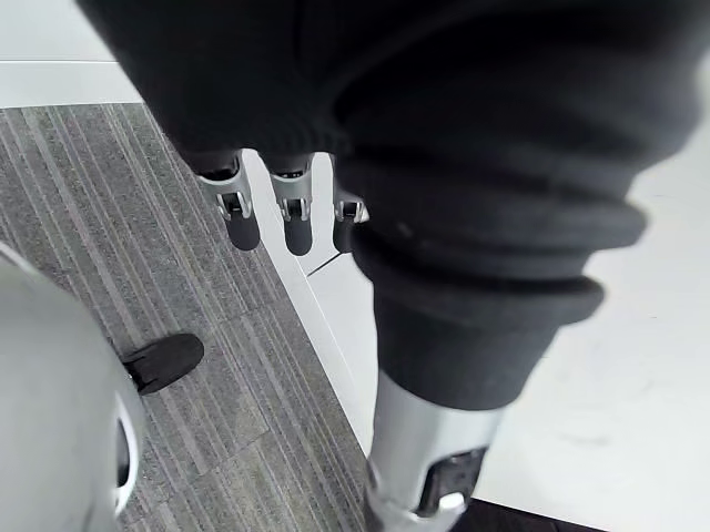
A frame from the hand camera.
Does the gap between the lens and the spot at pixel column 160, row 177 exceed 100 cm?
no

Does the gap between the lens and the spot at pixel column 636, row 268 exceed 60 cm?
no

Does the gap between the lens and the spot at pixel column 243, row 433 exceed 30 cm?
yes

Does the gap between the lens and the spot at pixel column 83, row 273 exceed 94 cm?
no

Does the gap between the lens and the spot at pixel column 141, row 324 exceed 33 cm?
yes

